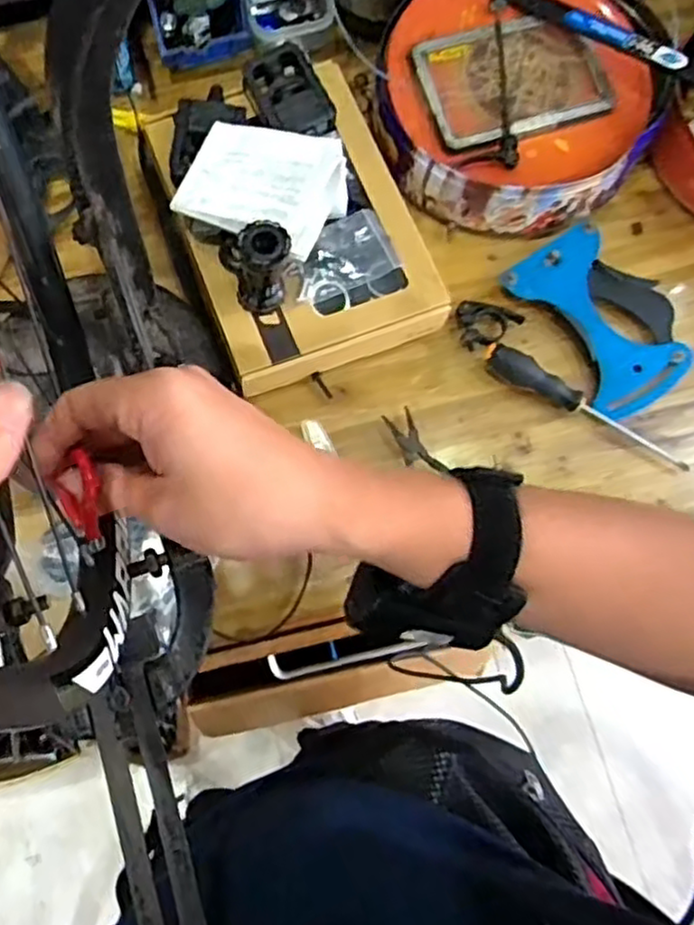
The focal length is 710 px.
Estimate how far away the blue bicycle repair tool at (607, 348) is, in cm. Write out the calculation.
Edges: (546, 242), (665, 395)
True size across the view ≈ 19.8 cm
Apparent size = √((665 - 546)² + (395 - 242)²) = 194 px
Distance from the camera = focal length × true size / apparent size = 710 × 19.8 / 194 = 72.5 cm
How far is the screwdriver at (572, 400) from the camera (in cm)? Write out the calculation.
Edges: (485, 362), (688, 464)
True size across the view ≈ 22.6 cm
Apparent size = √((688 - 485)² + (464 - 362)²) = 227 px
Distance from the camera = focal length × true size / apparent size = 710 × 22.6 / 227 = 70.7 cm
